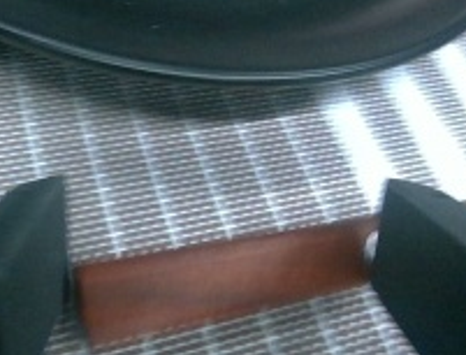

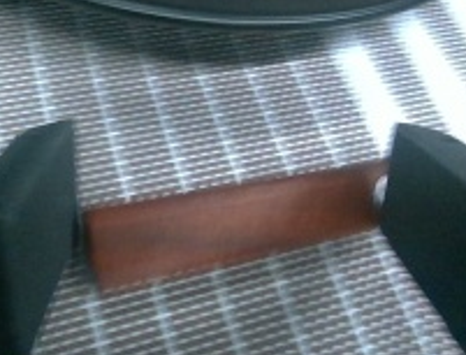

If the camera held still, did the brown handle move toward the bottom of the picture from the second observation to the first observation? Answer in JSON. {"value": "yes"}
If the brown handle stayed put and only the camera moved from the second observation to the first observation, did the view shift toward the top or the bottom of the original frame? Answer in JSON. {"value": "the top"}
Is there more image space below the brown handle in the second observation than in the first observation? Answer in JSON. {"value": "yes"}
